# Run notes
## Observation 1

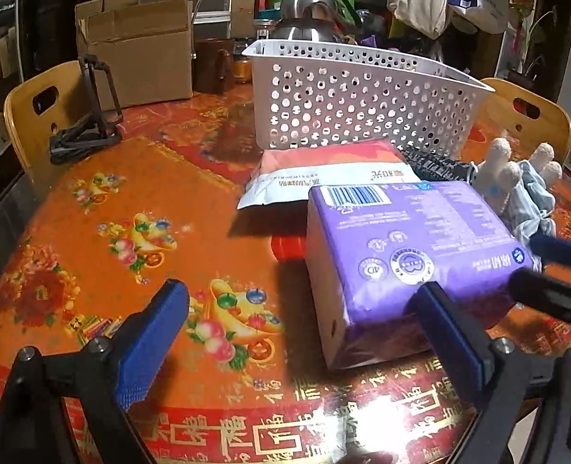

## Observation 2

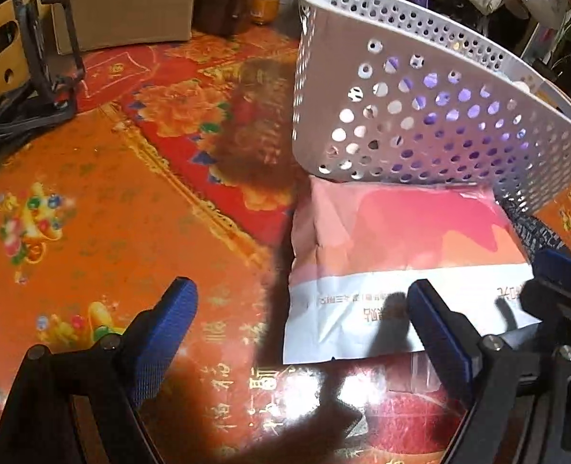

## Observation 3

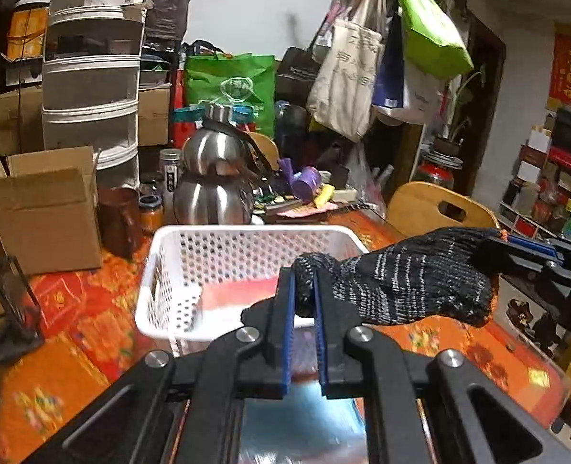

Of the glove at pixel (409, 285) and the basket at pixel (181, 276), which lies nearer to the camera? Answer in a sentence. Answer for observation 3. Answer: It's the glove.
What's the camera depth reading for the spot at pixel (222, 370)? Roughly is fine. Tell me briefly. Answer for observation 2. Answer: Maybe 5 inches.
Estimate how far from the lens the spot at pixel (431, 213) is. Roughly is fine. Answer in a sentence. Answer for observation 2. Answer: It's 6 inches away.
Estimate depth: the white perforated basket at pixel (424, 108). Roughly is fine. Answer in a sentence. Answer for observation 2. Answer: Its depth is about 5 inches.
